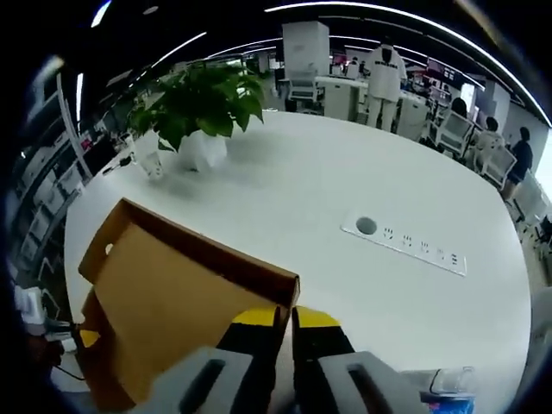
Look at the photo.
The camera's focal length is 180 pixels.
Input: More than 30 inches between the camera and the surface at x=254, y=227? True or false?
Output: false
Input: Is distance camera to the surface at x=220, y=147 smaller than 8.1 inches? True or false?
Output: false
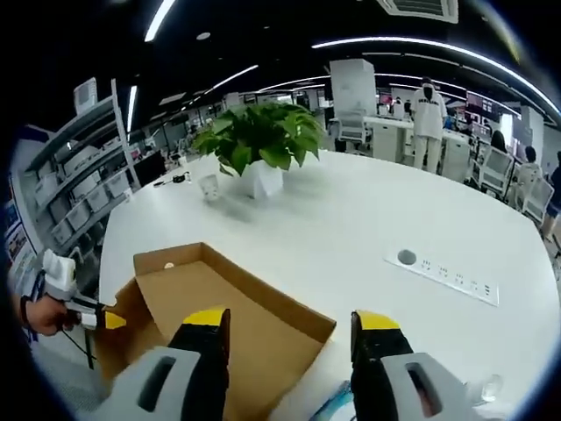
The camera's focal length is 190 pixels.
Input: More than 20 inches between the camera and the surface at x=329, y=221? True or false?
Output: false
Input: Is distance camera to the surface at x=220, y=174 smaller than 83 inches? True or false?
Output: true
